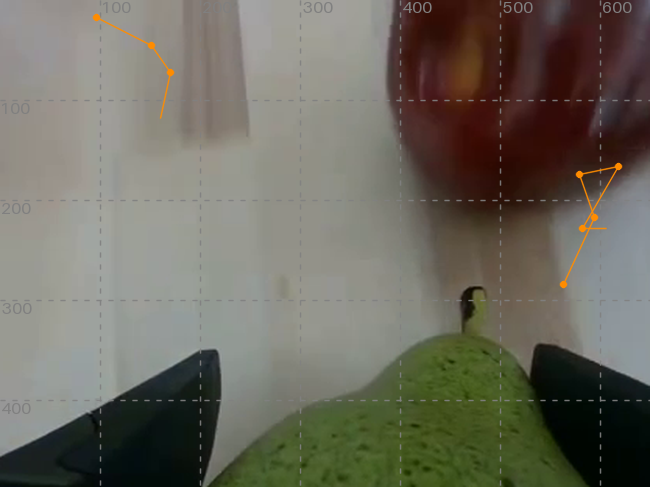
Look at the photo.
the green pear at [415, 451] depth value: 0.07 m.
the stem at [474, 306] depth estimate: 0.15 m.
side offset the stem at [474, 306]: Right 0.03 m.
